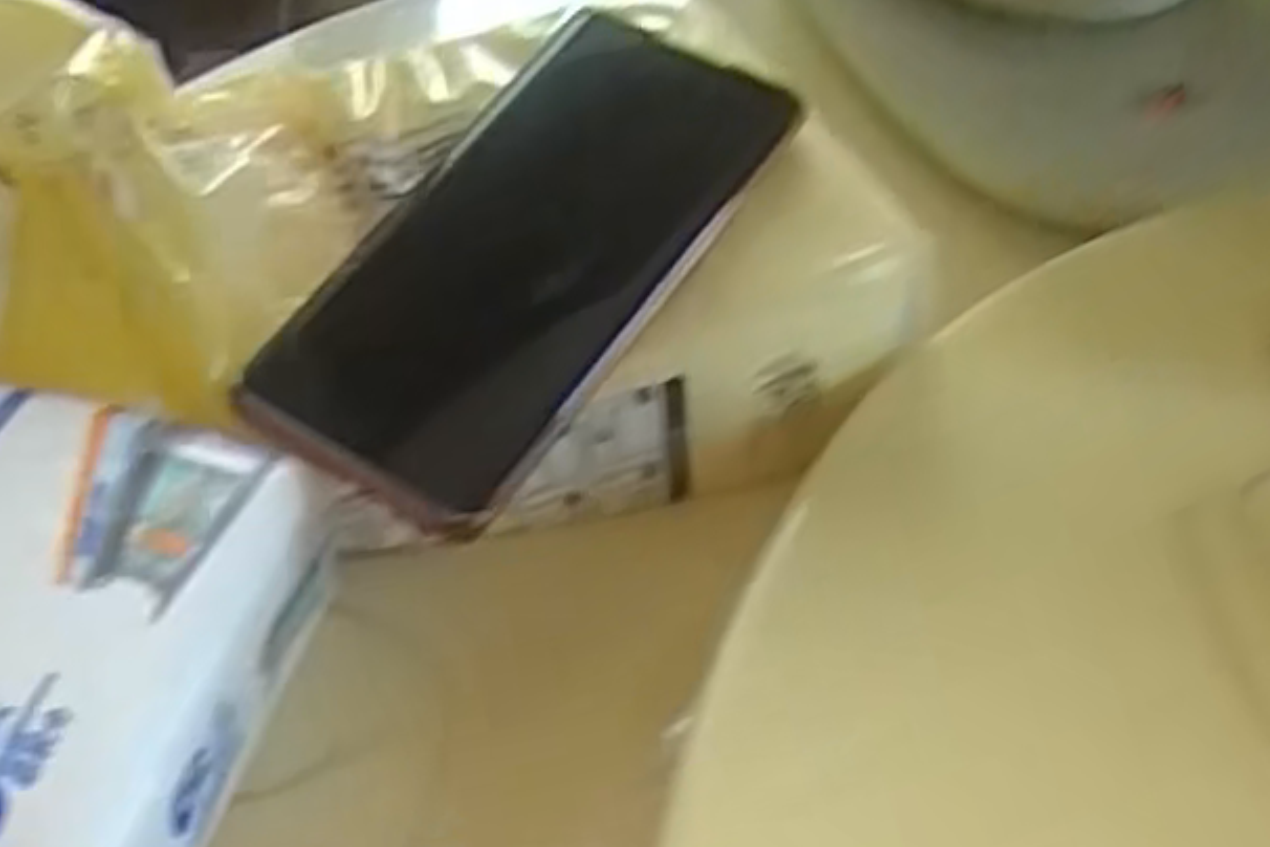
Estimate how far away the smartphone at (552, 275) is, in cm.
37.7
